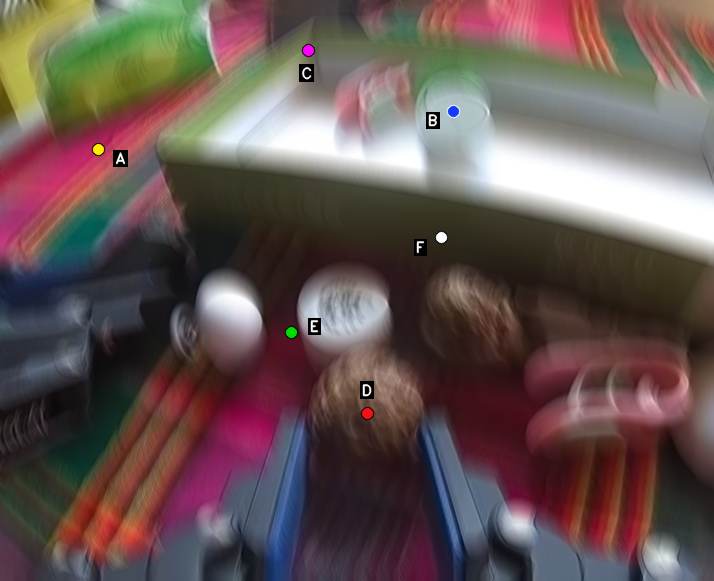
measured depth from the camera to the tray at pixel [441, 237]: 0.153 meters
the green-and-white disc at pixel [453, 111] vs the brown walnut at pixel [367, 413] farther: the green-and-white disc
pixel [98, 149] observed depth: 0.270 meters
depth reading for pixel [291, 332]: 0.157 meters
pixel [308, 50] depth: 0.264 meters
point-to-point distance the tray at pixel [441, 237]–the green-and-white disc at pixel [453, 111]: 0.083 meters
